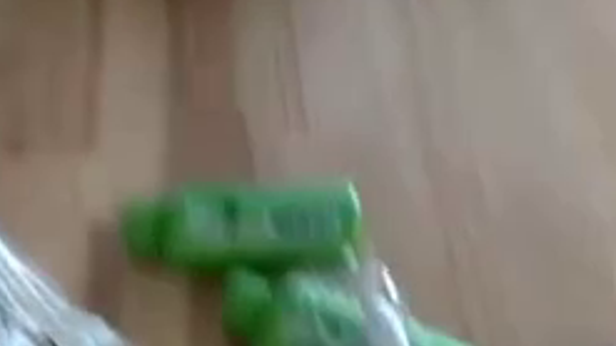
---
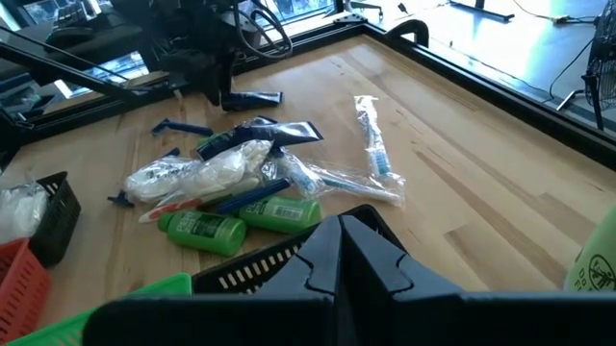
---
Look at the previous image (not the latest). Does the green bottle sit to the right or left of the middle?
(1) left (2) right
1
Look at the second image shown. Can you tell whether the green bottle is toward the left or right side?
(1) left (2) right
1
